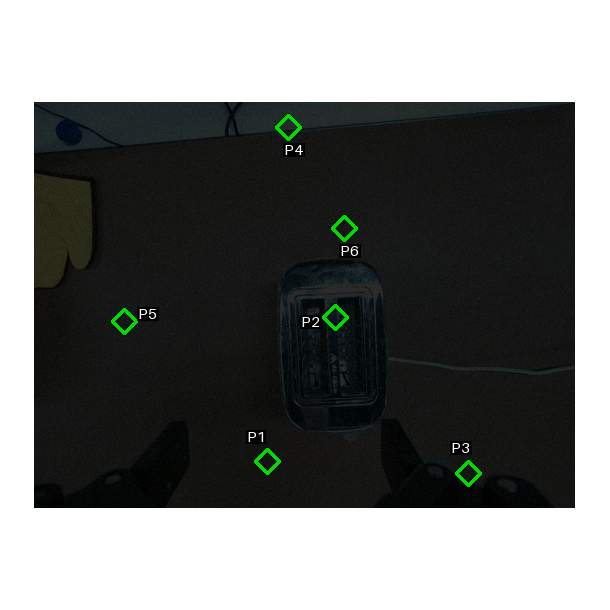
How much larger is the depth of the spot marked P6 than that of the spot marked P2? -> ~17.9 cm
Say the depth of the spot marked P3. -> ~63.4 cm
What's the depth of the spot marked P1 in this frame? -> ~63.8 cm
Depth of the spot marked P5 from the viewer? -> ~64.1 cm
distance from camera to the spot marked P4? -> ~63.9 cm
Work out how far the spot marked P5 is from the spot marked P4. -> ~49.9 cm
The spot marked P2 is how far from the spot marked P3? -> ~45.3 cm
